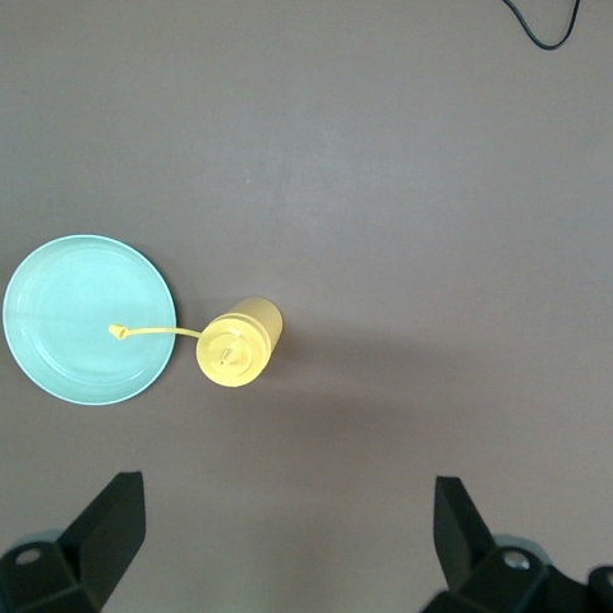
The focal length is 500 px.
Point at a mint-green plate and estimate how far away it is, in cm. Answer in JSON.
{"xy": [83, 284], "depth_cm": 57.4}
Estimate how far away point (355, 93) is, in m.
0.559
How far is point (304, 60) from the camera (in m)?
0.554
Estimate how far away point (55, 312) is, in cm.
57.8
